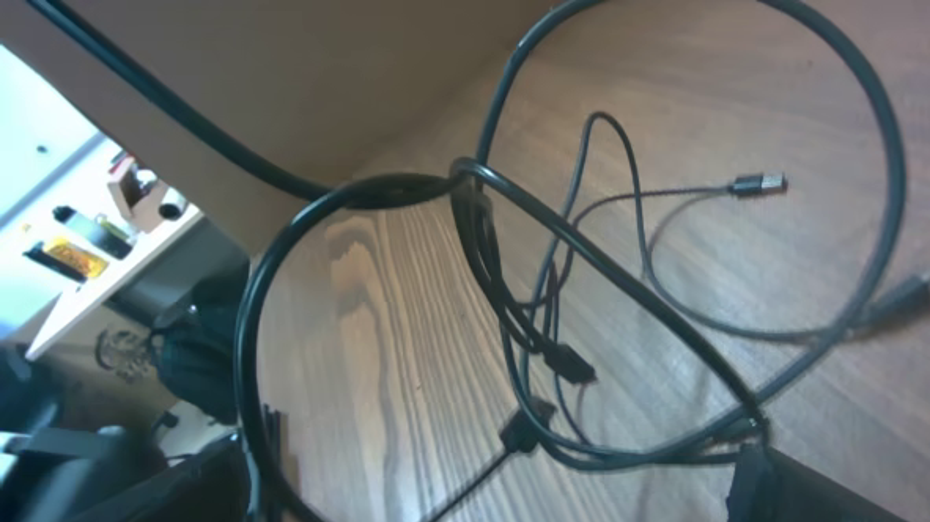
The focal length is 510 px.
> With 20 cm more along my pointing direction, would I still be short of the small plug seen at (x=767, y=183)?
yes
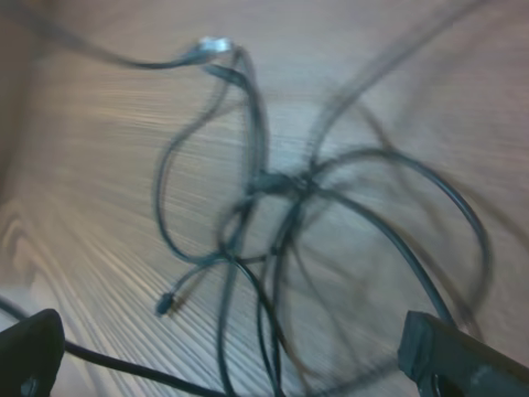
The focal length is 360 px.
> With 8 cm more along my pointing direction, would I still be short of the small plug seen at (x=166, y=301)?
yes
